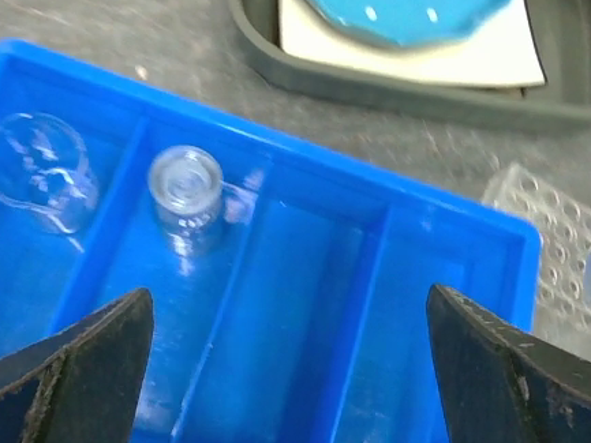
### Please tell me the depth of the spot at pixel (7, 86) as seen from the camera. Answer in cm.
31.3

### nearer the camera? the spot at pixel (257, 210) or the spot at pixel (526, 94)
spot at pixel (257, 210)

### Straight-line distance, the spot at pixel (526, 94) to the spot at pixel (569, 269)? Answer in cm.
15.2

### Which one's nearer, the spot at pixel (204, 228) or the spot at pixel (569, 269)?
spot at pixel (204, 228)

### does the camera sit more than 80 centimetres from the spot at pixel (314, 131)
no

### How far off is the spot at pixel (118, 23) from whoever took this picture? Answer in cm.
42.0

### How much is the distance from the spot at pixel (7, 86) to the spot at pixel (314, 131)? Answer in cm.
21.3

